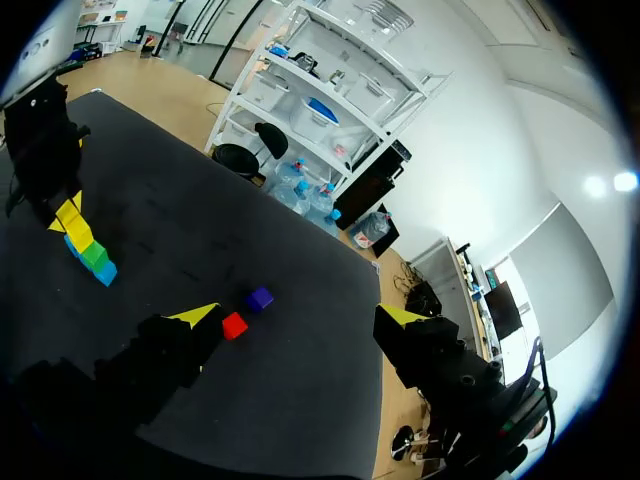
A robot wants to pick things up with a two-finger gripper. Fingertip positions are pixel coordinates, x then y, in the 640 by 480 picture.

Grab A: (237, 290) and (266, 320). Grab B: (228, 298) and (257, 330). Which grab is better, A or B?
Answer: A

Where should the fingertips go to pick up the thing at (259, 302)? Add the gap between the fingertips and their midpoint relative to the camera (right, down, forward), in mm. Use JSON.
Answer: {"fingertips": [[246, 289], [266, 312]], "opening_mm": 52, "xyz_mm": [-83, 116, 339]}

